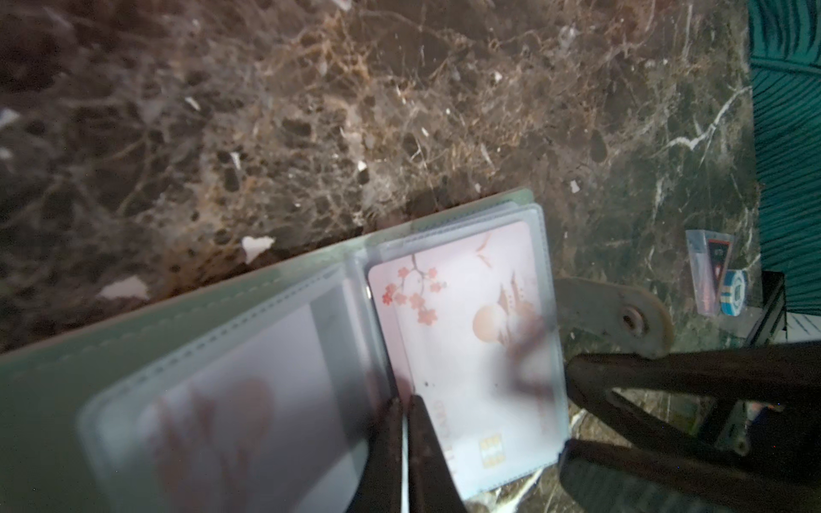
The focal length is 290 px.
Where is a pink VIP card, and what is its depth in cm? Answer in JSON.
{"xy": [460, 311], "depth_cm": 9.6}
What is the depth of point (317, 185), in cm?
8.6
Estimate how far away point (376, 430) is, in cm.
9.3
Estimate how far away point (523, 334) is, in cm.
10.0
